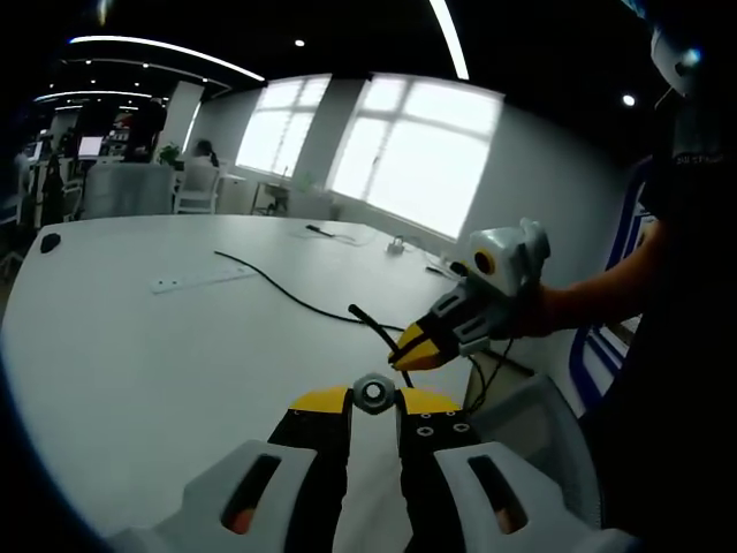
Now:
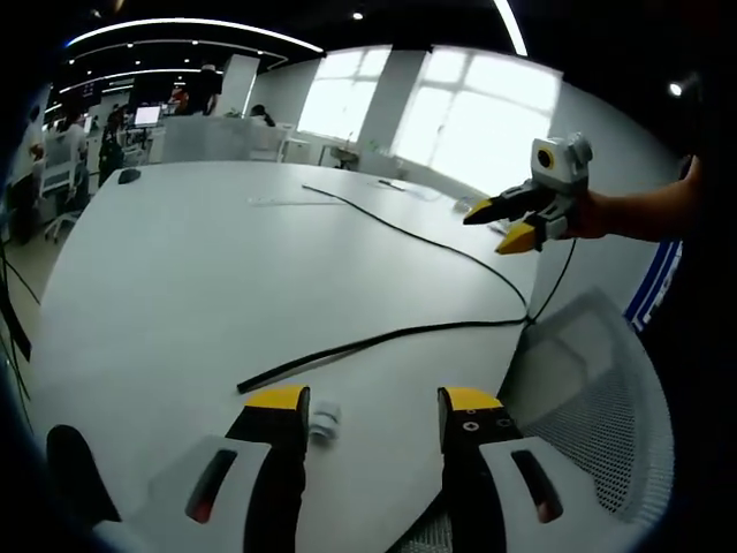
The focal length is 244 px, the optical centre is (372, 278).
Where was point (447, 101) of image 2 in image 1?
[384, 131]
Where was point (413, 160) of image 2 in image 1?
[348, 195]
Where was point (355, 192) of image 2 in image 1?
[275, 251]
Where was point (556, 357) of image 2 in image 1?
hidden
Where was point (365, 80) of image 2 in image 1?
[303, 110]
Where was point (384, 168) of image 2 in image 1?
[317, 206]
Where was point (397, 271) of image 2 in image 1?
[307, 377]
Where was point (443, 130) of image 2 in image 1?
[379, 162]
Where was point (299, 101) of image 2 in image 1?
[239, 134]
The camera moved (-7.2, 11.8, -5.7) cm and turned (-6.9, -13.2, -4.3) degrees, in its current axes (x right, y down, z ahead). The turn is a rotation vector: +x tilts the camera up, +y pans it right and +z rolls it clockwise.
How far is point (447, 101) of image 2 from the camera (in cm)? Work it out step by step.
Same point in image 1: (384, 131)
Lens distortion: too large to triangulate
Estimated depth ~ 233.6 cm
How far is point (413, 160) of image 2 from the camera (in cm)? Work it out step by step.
Same point in image 1: (348, 195)
Lens distortion: too large to triangulate
Estimated depth ~ 285.6 cm
